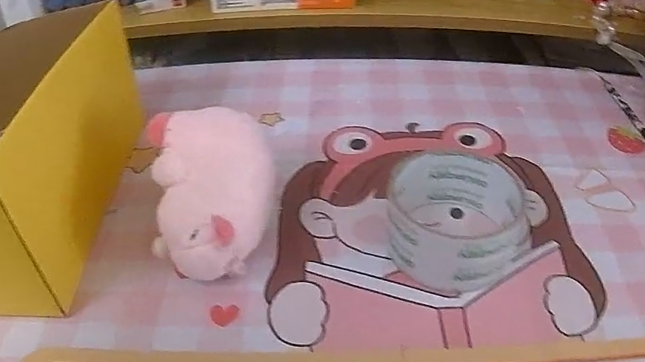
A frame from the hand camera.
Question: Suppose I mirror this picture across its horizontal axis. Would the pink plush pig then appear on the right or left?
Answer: Left.

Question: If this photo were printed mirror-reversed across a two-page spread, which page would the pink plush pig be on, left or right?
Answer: Right.

